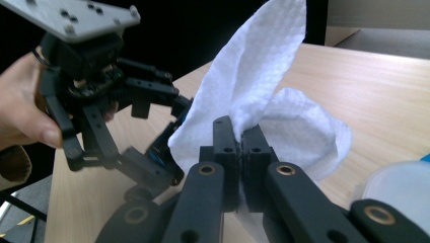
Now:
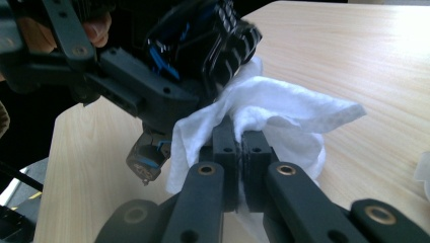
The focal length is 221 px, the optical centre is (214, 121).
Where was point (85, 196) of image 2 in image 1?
[86, 224]
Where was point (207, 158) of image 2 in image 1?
on the gripper
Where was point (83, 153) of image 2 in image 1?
[83, 183]
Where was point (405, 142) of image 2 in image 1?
[347, 174]
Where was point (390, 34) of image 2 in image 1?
[346, 78]
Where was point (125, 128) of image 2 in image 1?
hidden
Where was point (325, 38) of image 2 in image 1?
[295, 78]
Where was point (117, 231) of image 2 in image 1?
on the gripper
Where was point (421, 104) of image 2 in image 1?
[362, 142]
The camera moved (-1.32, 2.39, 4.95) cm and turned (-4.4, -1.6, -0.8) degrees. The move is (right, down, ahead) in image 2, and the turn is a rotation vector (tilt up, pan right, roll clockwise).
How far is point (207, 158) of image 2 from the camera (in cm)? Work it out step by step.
In image 1: it moves with the camera, so can't triangulate
Depth by eye ≈ 8.1 cm
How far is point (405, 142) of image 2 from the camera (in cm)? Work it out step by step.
In image 1: (347, 174)
Lens distortion: small
Without the rotation = (347, 174) rotated by (4.4, 1.6, 0.8) degrees = (353, 159)
Parallax in x = 353 - 405 = -52 px
Pixels from centre = 353 - 214 = 139 px
Depth = (focal length * move right - pixels from centre * move ahead) / parallax = (221 * (-1.32) - 139 * 4.95) / (-52) = (-291.72 - 688.05) / (-52) = -979.77 / (-52) = 18.8 cm
